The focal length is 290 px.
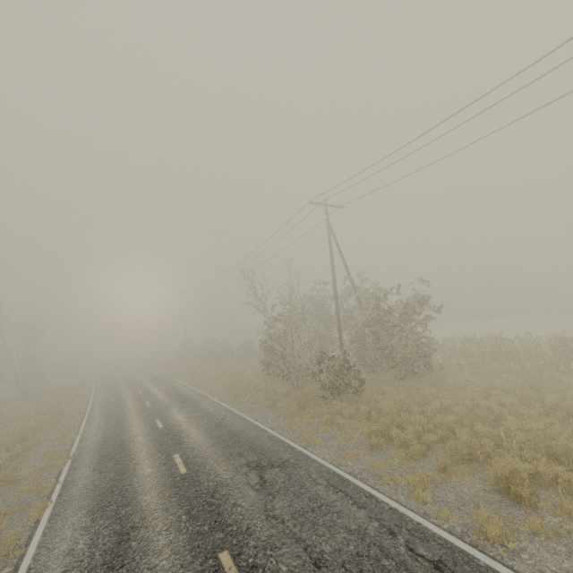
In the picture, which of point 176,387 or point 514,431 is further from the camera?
point 176,387

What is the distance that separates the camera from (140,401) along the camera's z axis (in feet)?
68.7

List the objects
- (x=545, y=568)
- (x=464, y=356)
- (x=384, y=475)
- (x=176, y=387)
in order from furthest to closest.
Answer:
1. (x=176, y=387)
2. (x=464, y=356)
3. (x=384, y=475)
4. (x=545, y=568)

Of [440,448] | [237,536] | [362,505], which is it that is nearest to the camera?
[237,536]

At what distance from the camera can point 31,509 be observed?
28.6 ft

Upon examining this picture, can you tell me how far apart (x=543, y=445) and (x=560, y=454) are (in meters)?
0.72

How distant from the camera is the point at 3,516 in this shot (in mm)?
8664

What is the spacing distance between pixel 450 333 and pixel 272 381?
92.7 feet

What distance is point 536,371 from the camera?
14.5m

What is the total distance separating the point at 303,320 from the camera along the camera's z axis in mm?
20859

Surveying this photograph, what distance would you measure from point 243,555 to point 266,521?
0.94 metres

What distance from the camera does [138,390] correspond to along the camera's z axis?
25.5 meters

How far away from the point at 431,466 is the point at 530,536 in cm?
273

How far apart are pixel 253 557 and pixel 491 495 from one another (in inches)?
214

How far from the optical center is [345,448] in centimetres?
977

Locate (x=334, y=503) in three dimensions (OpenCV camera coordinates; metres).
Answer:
(1.13, 5.11, 6.75)

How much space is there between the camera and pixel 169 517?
7078 mm

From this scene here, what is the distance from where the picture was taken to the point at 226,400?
18531 millimetres

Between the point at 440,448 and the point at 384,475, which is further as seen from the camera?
the point at 440,448

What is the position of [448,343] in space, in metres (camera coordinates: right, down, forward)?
(12.10, 4.23, 21.33)

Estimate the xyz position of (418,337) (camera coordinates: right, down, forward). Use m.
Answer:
(8.09, 3.10, 17.55)
